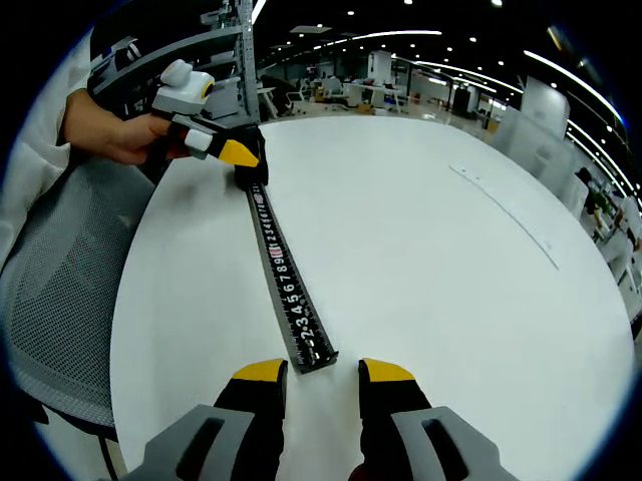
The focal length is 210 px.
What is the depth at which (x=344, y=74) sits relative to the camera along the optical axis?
164.25 inches

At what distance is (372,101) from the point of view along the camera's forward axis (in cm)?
359.2

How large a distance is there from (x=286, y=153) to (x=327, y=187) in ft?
0.571

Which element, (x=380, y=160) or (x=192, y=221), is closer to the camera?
(x=192, y=221)

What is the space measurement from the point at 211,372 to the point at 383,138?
483 mm

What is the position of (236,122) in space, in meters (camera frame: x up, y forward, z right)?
(0.749, 0.969, -0.499)

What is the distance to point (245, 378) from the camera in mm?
81

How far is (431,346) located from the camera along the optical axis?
13.3 cm

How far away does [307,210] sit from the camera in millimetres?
228

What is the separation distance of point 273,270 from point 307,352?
3.00 inches

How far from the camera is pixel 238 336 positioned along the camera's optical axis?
0.138 meters

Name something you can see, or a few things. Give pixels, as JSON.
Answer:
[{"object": "mesh chair", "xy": [61, 290]}]

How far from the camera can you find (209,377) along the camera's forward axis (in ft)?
0.379

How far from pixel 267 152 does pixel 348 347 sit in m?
0.393

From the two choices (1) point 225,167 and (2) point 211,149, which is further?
(1) point 225,167

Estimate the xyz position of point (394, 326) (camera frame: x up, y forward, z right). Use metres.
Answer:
(-0.054, 0.145, 0.053)

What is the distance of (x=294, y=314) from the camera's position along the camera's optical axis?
0.475 feet
